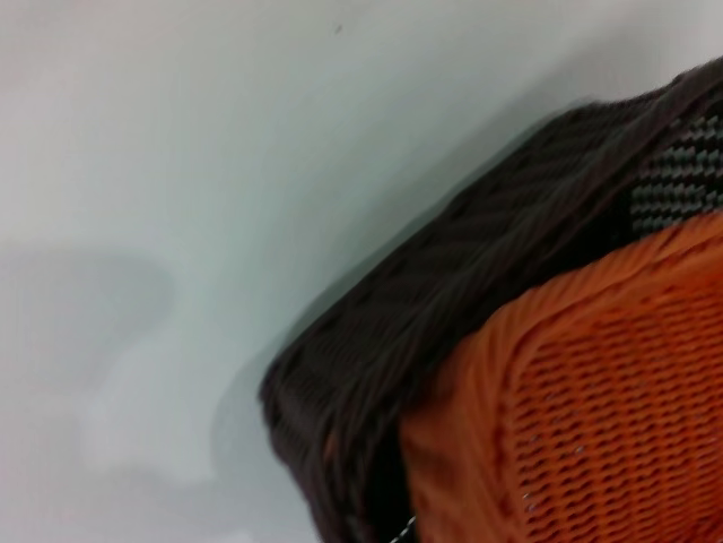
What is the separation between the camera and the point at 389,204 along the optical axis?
312 millimetres

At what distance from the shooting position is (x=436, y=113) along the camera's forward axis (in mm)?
311

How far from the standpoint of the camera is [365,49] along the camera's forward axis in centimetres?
28.4

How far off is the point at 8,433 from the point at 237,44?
15.6 cm

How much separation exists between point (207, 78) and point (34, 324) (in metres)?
0.102

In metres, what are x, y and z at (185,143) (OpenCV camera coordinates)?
(-0.066, -0.046, 0.246)

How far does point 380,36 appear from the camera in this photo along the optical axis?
28.7 cm

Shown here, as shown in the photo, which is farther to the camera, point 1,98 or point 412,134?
point 412,134

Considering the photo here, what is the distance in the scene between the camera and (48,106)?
0.215m

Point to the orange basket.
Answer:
(599, 419)

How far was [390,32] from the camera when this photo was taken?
0.290 metres

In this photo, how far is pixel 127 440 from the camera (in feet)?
0.860

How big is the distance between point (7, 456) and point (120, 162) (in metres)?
0.107

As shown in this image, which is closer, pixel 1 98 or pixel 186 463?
pixel 1 98

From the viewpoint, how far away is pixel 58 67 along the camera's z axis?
0.213 meters

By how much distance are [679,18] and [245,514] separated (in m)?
0.350

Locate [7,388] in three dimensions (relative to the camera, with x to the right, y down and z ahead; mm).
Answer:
(-120, 38, 228)

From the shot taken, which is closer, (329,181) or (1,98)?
(1,98)
